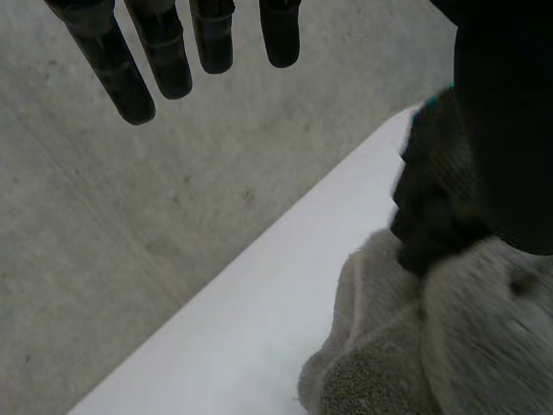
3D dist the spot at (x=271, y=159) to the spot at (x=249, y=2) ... 31 cm
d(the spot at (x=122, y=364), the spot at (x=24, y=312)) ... 16 cm
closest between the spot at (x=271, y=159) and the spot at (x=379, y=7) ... the spot at (x=271, y=159)
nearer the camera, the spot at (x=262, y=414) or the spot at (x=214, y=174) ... the spot at (x=262, y=414)
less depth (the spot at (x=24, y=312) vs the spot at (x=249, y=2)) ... the spot at (x=24, y=312)
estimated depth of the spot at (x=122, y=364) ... 63 cm
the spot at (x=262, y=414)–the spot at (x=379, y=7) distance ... 93 cm
